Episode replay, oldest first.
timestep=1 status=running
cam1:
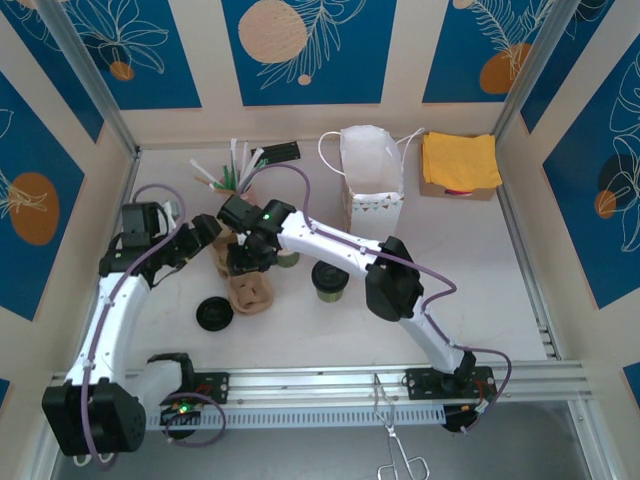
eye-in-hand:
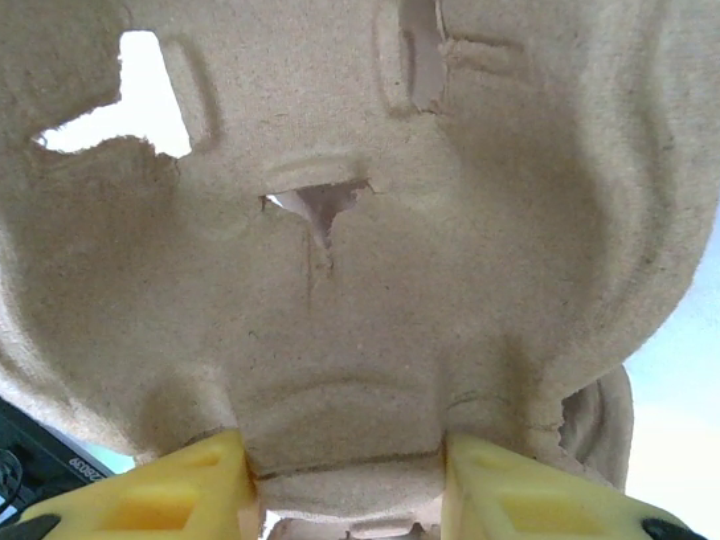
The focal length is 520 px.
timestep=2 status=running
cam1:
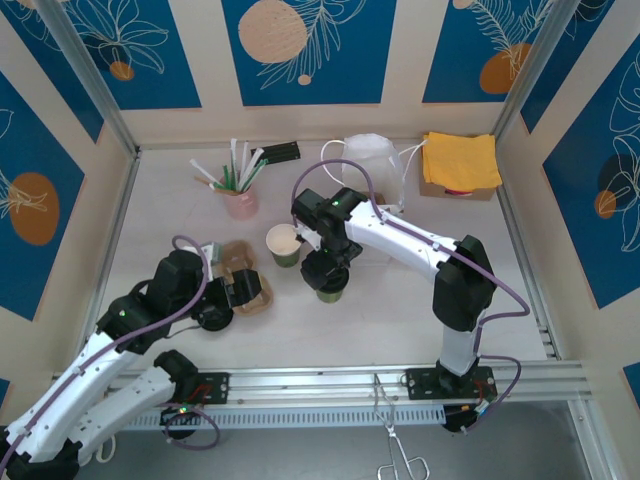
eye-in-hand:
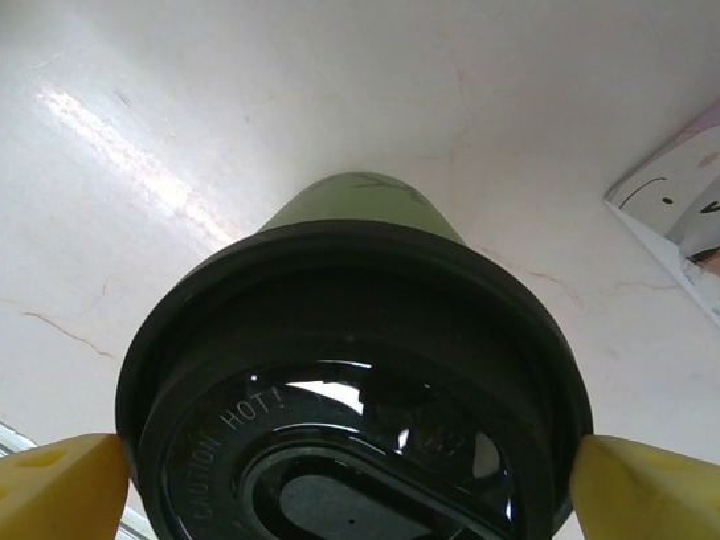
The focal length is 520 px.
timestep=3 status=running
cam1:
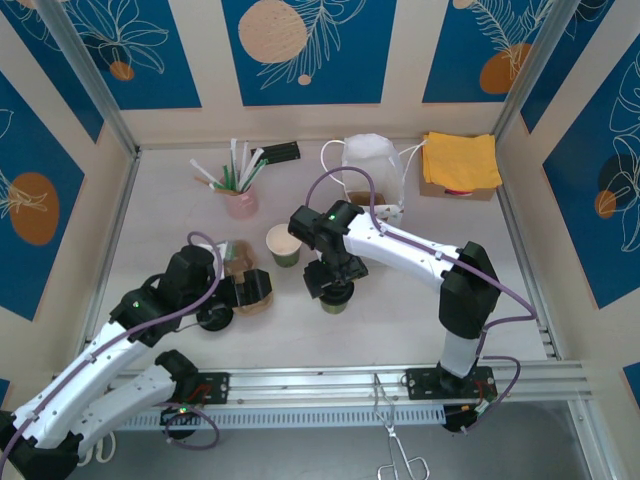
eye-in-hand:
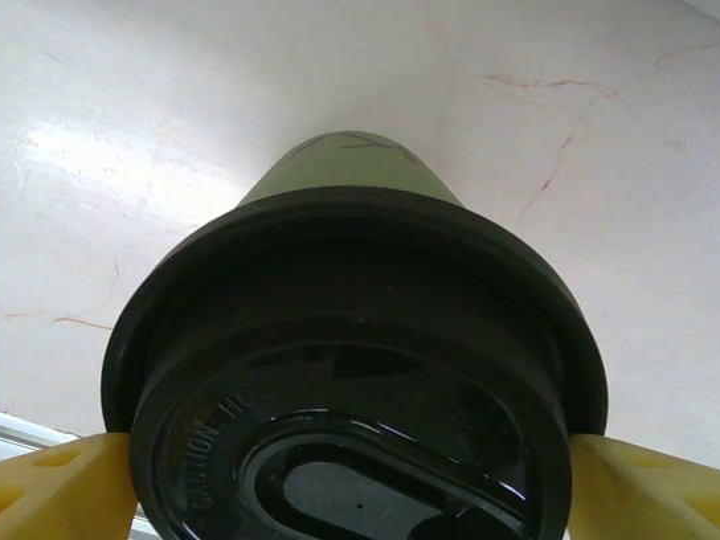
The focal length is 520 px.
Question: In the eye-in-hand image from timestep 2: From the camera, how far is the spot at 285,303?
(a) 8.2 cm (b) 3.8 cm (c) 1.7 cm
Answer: (a) 8.2 cm

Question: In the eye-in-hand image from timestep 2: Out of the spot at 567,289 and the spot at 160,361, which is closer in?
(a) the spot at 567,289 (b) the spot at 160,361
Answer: (b) the spot at 160,361

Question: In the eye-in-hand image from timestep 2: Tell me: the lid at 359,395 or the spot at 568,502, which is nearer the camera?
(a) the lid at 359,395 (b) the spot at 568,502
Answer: (a) the lid at 359,395

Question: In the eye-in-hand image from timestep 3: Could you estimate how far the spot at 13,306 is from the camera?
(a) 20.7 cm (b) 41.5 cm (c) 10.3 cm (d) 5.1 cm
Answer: (a) 20.7 cm

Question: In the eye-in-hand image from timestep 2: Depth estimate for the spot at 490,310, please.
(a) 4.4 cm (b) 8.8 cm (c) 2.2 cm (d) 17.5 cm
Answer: (b) 8.8 cm

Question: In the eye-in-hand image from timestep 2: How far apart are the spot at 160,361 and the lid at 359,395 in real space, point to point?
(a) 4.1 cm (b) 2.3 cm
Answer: (a) 4.1 cm

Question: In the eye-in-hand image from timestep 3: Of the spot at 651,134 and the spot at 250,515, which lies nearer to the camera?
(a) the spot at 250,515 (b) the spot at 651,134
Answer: (a) the spot at 250,515

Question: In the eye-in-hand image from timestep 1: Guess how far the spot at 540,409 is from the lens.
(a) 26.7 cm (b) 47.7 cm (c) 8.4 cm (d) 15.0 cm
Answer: (c) 8.4 cm

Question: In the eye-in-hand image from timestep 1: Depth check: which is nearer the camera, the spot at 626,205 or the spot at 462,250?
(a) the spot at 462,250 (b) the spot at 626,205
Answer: (b) the spot at 626,205

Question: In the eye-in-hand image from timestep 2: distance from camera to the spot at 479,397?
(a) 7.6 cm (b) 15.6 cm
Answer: (a) 7.6 cm

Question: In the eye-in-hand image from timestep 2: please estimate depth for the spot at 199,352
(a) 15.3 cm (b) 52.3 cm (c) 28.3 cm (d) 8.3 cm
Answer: (d) 8.3 cm

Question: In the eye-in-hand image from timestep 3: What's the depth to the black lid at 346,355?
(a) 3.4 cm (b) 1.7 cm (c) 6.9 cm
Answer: (c) 6.9 cm

